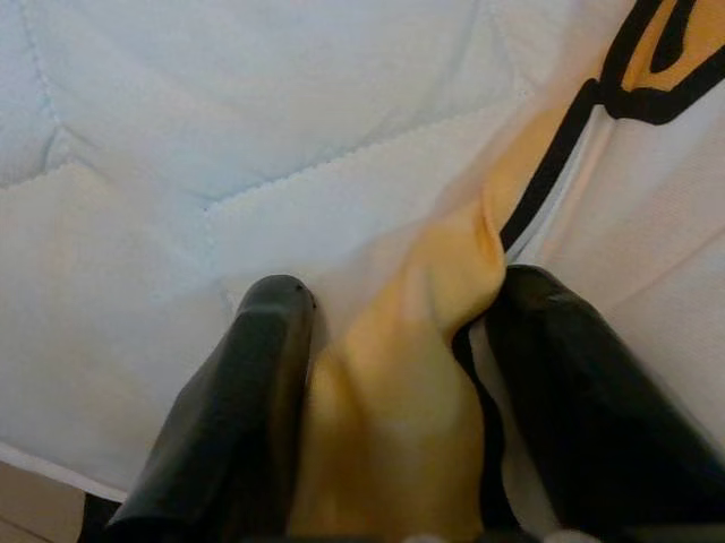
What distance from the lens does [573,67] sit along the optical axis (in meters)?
0.103

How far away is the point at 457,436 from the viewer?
0.242ft

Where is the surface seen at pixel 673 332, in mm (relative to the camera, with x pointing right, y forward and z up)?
(60, 88, -12)

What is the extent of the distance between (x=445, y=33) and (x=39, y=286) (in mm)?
105

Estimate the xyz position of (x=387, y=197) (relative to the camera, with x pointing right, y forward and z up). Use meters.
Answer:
(0.006, 0.104, 0.017)

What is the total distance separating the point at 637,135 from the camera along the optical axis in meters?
0.099

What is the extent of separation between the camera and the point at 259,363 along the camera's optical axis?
65 mm

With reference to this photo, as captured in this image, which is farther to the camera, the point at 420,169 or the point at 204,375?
the point at 420,169

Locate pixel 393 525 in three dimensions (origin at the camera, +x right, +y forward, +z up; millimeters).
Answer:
(5, 69, -38)

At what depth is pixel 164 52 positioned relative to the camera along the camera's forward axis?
0.326 ft

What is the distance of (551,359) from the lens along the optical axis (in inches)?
2.67

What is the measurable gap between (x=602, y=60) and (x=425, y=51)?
3.9 centimetres

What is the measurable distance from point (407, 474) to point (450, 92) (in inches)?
3.18

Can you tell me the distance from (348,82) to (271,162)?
25mm

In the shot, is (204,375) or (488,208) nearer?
(204,375)

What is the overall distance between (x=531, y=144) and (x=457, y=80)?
23mm

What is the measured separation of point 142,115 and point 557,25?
0.094m

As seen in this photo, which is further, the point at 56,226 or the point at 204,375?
the point at 56,226

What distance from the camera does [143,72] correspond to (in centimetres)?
9.9

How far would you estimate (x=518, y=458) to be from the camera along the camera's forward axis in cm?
7.5

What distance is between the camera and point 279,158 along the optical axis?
0.341 ft
